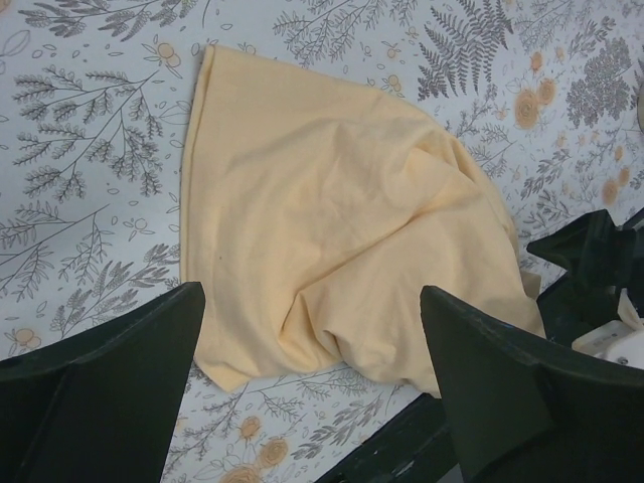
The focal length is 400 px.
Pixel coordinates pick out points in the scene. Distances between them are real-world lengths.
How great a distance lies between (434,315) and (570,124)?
49.8cm

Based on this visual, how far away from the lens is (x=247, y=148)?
0.316 m

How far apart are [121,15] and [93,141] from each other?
0.287 ft

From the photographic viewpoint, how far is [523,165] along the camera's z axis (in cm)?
47.0

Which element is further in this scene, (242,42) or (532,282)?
(532,282)

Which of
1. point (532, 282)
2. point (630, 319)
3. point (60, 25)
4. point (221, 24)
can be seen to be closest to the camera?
point (60, 25)

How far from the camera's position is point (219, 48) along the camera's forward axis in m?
0.295

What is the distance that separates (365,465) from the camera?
0.424 metres

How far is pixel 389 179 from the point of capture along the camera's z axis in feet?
1.080

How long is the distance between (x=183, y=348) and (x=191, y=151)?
0.670 ft

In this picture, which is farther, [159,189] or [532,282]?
[532,282]

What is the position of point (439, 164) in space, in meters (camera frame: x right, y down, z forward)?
(0.111, -0.071, 0.349)

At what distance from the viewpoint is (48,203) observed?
26.1 cm

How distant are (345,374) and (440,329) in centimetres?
28.5

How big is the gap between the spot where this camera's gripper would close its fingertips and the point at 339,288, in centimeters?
17.4

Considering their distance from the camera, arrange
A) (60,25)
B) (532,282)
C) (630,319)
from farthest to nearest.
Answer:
(532,282), (630,319), (60,25)

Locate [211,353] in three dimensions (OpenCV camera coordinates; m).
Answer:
(-0.083, 0.088, 0.318)

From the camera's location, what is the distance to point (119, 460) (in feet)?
0.287

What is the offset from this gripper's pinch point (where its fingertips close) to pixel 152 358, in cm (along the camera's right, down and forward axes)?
(-4.2, 1.2, -4.5)

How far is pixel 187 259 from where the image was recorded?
1.009ft

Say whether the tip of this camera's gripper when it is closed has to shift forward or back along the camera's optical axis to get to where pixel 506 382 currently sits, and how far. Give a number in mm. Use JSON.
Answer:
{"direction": "back", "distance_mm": 66}

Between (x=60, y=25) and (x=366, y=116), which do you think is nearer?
(x=60, y=25)

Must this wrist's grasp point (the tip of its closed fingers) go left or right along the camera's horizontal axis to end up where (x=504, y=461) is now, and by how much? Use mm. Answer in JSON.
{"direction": "right", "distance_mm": 43}

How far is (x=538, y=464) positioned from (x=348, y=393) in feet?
1.125

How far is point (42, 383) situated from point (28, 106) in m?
0.257

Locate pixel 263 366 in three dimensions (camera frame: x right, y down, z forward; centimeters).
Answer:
(-4.3, 10.2, 33.0)

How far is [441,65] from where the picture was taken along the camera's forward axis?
1.290 ft
